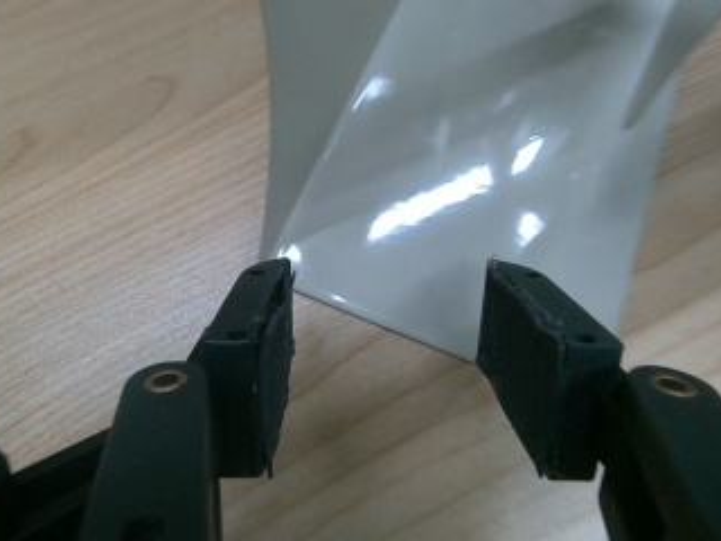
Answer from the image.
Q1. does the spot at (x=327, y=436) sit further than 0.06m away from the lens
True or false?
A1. True

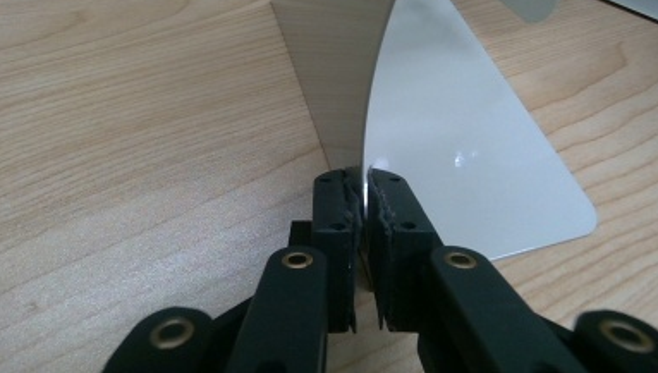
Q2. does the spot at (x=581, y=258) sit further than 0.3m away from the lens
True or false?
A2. False

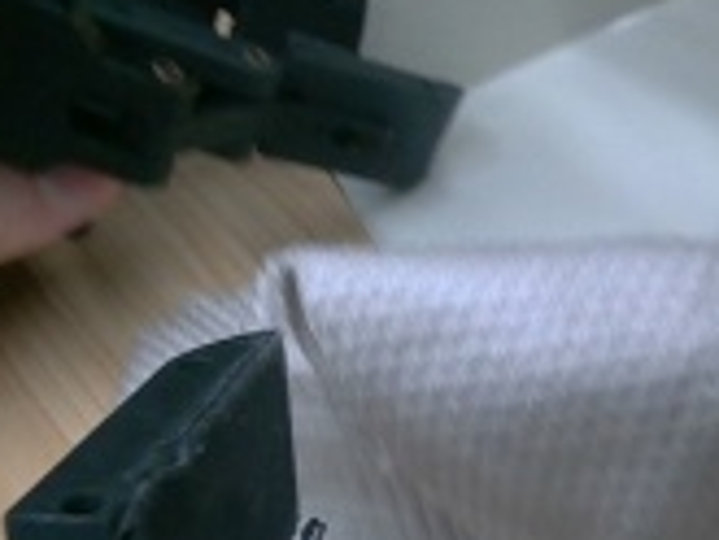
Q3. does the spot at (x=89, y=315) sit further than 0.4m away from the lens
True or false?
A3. False

